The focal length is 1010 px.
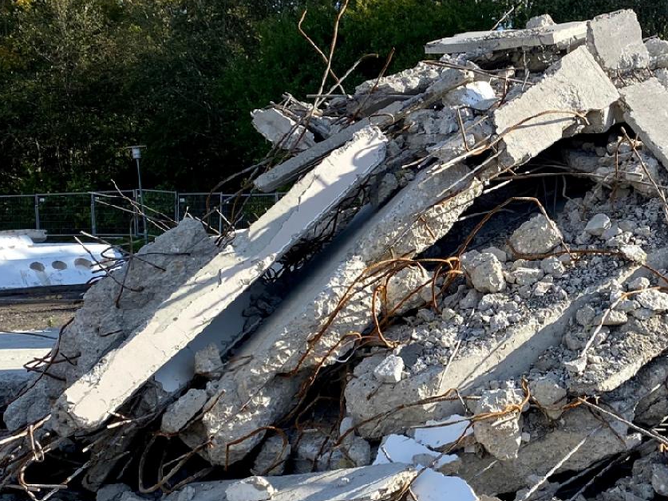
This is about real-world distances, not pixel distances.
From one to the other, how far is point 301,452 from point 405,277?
1.01m

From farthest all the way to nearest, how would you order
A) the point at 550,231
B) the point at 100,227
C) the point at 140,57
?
the point at 140,57 > the point at 100,227 > the point at 550,231

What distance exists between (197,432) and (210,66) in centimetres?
2339

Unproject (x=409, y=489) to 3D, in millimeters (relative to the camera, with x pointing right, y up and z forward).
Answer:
(325, -1041, 4351)

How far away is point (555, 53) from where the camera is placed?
6.09 meters

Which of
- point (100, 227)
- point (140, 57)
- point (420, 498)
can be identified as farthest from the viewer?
point (140, 57)

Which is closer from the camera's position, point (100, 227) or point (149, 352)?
point (149, 352)

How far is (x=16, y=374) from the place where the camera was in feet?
23.7

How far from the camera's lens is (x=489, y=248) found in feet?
17.2

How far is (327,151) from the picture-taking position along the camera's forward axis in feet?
19.6

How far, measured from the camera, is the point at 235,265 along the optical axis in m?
5.02

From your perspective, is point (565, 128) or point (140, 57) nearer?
point (565, 128)

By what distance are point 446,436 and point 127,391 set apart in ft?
4.77

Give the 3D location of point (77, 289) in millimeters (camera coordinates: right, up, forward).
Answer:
(-4205, -679, 17757)

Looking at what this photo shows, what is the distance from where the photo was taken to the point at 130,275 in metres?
6.30

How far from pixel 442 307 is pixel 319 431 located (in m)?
0.87

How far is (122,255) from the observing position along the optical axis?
6855mm

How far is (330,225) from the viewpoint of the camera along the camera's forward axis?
568 centimetres

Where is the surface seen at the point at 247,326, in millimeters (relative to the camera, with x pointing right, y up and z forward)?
(-448, -412, 5539)

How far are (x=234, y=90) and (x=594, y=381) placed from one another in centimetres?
1835

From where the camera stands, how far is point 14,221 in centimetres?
2611

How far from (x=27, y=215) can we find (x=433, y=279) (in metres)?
22.0

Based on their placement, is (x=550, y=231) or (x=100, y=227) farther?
(x=100, y=227)
